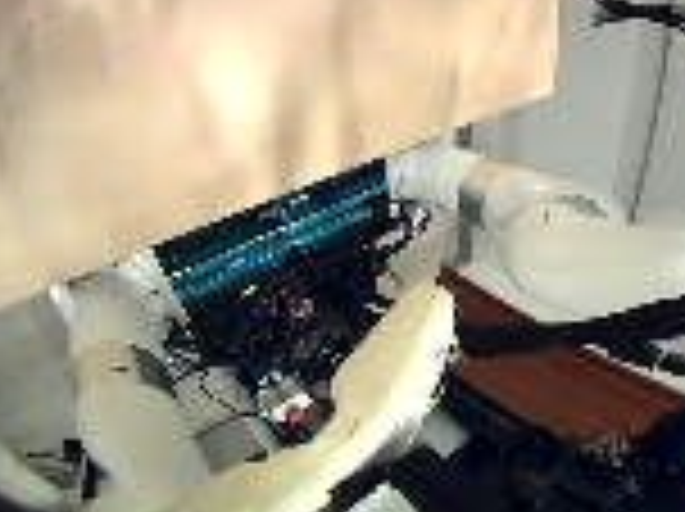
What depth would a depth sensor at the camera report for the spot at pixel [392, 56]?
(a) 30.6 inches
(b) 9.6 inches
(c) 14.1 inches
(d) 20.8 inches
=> c
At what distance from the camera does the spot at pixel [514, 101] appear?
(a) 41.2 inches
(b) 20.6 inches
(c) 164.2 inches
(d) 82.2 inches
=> b
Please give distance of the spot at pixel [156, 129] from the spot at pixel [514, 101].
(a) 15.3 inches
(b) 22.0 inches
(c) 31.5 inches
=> b
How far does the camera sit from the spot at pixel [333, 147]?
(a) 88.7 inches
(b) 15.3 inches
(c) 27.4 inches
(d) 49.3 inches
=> b
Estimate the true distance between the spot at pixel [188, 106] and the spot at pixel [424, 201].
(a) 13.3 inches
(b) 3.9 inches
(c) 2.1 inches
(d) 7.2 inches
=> a
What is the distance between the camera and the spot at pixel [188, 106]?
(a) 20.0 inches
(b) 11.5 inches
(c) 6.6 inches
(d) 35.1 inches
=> b
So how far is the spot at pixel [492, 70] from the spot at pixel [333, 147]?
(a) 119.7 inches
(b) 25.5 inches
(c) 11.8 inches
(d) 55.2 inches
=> c
